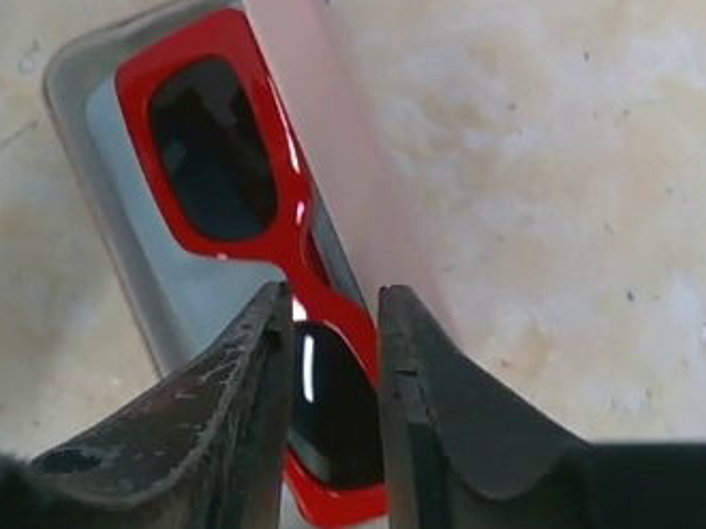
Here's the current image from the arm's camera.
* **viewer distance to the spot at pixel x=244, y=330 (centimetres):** 12.1
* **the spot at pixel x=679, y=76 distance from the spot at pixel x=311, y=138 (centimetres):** 14.6
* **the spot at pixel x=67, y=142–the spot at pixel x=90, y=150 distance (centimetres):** 0.8
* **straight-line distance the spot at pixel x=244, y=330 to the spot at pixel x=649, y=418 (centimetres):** 18.0
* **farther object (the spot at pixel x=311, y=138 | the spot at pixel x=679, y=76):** spot at pixel x=679, y=76
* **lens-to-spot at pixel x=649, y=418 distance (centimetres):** 26.1
